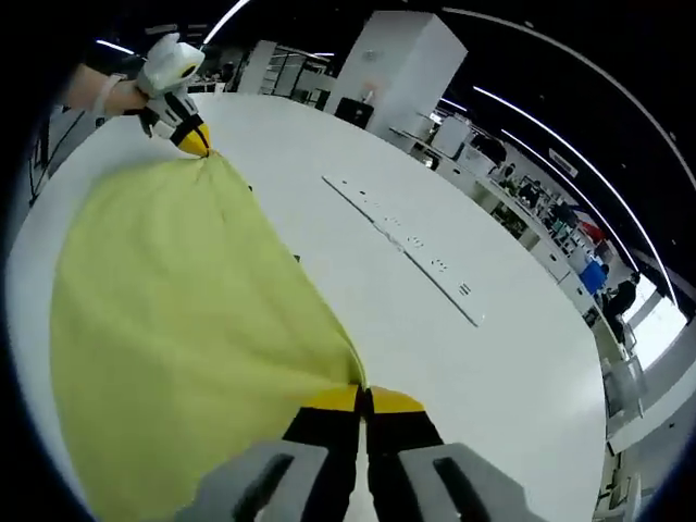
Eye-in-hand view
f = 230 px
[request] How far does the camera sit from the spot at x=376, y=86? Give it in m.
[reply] 1.901 meters
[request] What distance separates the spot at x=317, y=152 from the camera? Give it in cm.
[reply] 40.1 centimeters
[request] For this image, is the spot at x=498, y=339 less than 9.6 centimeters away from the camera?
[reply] No
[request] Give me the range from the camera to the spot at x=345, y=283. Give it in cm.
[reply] 18.5 centimeters
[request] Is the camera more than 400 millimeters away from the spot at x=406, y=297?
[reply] No
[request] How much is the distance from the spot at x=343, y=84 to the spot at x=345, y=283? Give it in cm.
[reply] 315.6 centimeters
